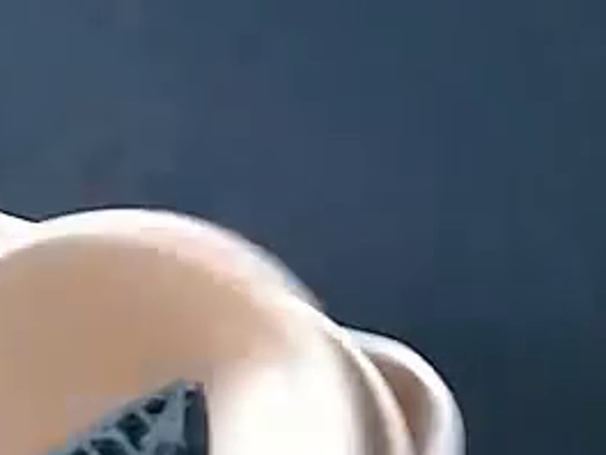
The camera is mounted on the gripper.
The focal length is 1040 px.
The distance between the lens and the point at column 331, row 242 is 14.9 inches.
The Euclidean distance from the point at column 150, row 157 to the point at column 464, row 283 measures 5.0 inches.
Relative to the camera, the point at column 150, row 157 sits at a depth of 15.4 inches.
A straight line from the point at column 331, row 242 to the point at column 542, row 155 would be 3.4 inches long.
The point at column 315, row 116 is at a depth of 15.6 inches.
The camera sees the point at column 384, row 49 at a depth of 16.0 inches.
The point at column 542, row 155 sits 15.3 inches from the camera.
